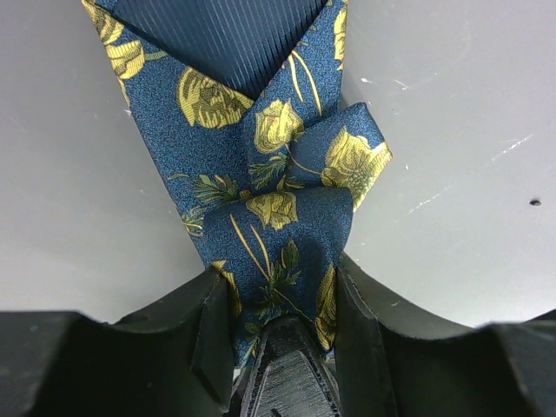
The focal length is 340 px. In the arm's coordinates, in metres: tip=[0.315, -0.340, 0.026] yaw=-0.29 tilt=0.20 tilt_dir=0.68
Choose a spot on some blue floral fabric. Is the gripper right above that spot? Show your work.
Blue floral fabric: at (267, 175)
Going straight down, the gripper lands at: (284, 252)
Offset right in the picture ~ -0.006 m
Offset up in the picture ~ 0.042 m
Picture right, in the arm's axes = (cos(yaw), sin(yaw)) = (cos(-0.29), sin(-0.29)) = (0.958, -0.286)
Picture up, in the arm's axes = (-sin(yaw), cos(yaw)) = (0.286, 0.958)
Move = offset right * picture right + offset up * picture up = -0.006 * (0.958, -0.286) + 0.042 * (0.286, 0.958) = (0.006, 0.042) m
Goal = tip + move = (0.315, -0.340) + (0.006, 0.042) = (0.321, -0.298) m
Distance to move = sqrt(0.006**2 + 0.042**2) = 0.042 m
Lined up (within 0.02 m)? 0.042 >= 0.02, so no
